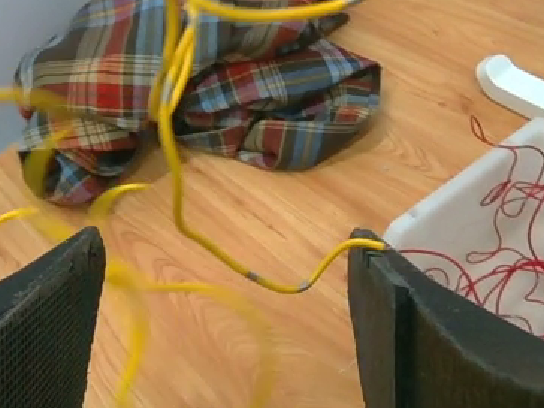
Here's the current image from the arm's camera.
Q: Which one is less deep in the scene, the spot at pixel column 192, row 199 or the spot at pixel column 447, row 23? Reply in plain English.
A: The spot at pixel column 192, row 199 is closest.
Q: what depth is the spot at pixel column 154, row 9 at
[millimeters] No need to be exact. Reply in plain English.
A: About 510 mm from the camera.
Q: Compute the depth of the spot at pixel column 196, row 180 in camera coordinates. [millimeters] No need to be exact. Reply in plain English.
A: Depth: 553 mm.
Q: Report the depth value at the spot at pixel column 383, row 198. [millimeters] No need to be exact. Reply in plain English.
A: I'd estimate 514 mm.
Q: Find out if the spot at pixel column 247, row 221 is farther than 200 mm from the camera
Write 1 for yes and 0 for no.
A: 1
